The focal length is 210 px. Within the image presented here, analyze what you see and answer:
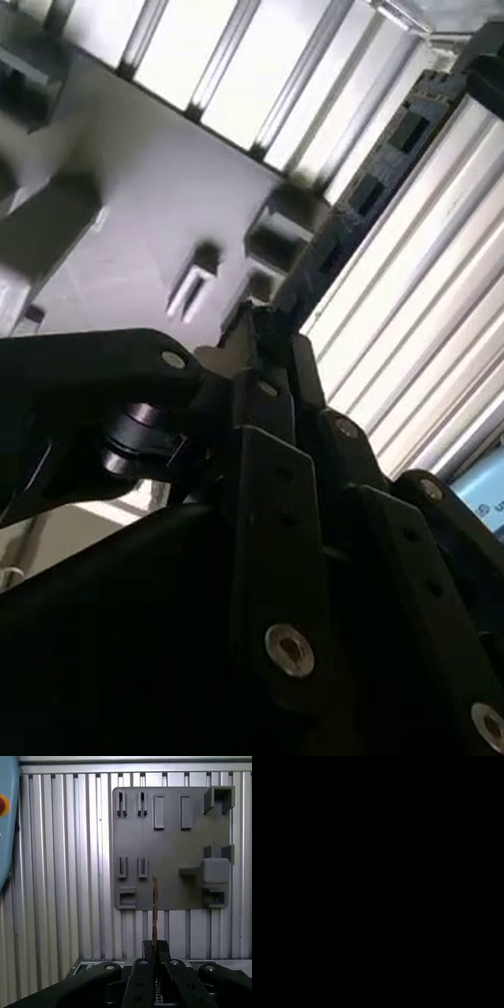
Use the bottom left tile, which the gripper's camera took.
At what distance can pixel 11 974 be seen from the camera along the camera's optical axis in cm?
39.1

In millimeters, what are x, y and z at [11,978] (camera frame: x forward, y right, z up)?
(391, -213, -179)

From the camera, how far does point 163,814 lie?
35.6cm

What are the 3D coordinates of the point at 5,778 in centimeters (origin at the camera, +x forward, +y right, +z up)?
(34.4, -19.5, 16.7)

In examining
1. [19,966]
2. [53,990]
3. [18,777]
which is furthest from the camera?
[19,966]

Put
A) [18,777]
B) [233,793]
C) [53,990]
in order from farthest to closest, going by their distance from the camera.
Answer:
[18,777] > [233,793] > [53,990]

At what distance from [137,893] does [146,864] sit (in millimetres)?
56

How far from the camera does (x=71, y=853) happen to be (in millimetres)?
378

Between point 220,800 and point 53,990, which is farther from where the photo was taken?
point 220,800

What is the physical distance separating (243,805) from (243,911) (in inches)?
7.59

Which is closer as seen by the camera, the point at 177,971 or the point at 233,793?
the point at 177,971

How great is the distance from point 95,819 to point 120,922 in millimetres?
191

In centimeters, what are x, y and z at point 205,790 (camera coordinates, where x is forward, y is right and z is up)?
(35.5, 13.9, 15.9)

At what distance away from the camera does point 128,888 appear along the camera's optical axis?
0.359 m

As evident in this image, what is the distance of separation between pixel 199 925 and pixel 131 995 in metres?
0.324

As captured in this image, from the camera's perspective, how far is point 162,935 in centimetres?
37.6

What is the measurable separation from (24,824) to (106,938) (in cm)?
25.0

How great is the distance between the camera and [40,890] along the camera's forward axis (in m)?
0.382

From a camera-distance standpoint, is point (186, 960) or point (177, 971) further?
point (186, 960)

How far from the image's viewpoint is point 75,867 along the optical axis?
0.378m

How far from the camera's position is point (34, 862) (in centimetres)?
38.3

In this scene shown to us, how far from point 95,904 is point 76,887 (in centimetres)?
4.6

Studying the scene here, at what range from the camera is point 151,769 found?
36.6 centimetres
